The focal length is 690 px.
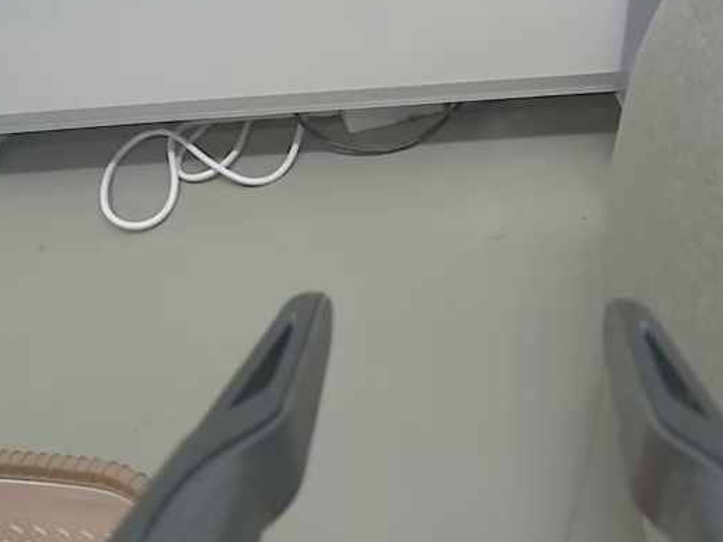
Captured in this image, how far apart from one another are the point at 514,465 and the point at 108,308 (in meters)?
0.370

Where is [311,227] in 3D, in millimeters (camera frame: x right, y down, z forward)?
(-45, -40, 652)

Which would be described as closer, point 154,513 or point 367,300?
point 154,513

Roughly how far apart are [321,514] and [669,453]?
1.341 feet

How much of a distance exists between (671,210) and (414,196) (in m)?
0.429

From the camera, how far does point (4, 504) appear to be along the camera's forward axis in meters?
0.344

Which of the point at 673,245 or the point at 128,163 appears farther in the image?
the point at 128,163

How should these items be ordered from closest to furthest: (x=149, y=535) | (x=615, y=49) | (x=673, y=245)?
(x=149, y=535) < (x=673, y=245) < (x=615, y=49)

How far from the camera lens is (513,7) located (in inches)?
23.10

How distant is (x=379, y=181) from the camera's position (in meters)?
0.686

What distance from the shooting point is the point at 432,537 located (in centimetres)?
42.9

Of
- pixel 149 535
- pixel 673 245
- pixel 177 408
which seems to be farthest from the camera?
pixel 177 408

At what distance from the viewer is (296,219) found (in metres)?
0.664

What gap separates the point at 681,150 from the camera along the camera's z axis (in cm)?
23.3

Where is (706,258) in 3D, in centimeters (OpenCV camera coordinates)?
(11.0, -0.4, 20.6)

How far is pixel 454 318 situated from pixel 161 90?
35.6 cm

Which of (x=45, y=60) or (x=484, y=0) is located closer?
(x=484, y=0)

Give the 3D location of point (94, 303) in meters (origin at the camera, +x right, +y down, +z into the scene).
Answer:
(-0.226, 0.028, 0.626)

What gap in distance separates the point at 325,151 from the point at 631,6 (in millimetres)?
332

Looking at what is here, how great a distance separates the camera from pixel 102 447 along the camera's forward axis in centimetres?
52.0

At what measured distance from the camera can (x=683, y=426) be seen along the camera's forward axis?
7.4cm

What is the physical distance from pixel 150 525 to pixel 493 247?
1.796 ft

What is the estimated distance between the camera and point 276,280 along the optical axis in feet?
2.006
